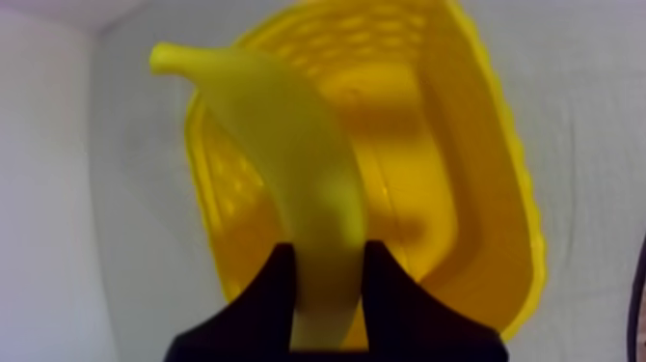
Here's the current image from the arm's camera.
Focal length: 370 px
depth from camera for the open yellow basket at column 463, row 193
(A) 0.06 metres
(B) 0.27 metres
(C) 0.17 metres
(D) 0.10 metres
B
is the surface at column 180, row 115 more distant from the lens than the surface at column 512, row 41
(A) Yes
(B) No
A
Depth reading at the surface at column 403, row 94?
(A) 0.56 metres
(B) 0.29 metres
(C) 1.08 metres
(D) 0.15 metres
B
